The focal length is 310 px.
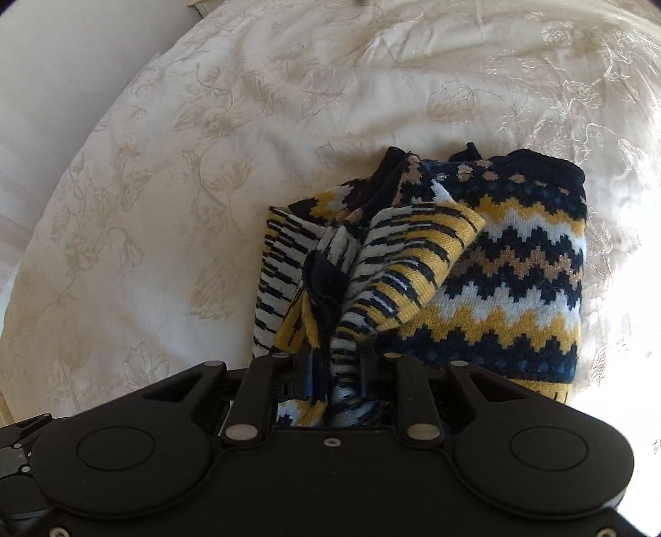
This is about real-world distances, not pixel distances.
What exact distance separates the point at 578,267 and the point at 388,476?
0.17m

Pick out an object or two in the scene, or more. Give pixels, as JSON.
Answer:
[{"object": "patterned knitted sweater", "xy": [508, 264]}]

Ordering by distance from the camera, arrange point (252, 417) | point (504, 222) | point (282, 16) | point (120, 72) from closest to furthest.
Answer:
point (252, 417)
point (504, 222)
point (282, 16)
point (120, 72)

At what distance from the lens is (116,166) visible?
0.32m

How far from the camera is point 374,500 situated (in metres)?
0.04

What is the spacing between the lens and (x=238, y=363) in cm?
21.9

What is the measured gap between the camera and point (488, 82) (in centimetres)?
23.3

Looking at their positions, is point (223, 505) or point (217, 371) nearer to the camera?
point (223, 505)

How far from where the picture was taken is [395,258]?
5.65 inches

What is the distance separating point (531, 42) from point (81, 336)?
66.6 cm

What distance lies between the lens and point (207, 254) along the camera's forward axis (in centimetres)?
25.2

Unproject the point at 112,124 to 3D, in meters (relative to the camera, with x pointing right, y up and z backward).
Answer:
(-0.362, 0.239, -0.360)

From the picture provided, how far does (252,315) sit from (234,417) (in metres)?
0.17

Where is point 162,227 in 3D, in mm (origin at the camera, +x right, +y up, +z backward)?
(-174, 45, -274)

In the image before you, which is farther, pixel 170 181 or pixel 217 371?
pixel 170 181

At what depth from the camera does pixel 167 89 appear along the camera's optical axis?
0.37 m

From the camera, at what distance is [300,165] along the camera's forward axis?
0.830ft

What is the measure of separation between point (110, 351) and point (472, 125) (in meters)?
0.41
